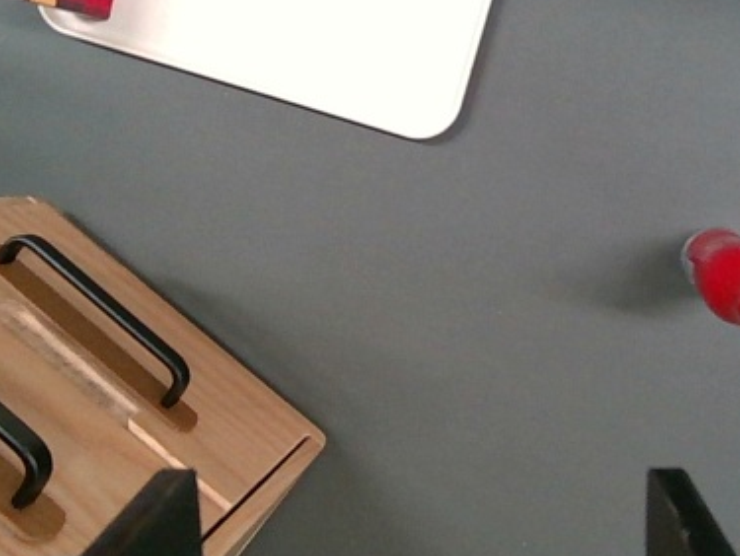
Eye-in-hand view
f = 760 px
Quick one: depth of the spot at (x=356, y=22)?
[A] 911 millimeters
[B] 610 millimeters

[B]

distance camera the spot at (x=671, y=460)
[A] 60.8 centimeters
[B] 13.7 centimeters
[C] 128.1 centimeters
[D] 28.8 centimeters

[A]

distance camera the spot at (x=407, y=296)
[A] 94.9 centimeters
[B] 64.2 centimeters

[B]

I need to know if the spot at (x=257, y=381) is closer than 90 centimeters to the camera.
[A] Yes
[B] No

[A]

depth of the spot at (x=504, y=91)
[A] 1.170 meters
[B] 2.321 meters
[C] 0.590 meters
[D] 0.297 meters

[C]

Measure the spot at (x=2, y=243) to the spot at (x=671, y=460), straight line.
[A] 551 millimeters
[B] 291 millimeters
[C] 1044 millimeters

[A]

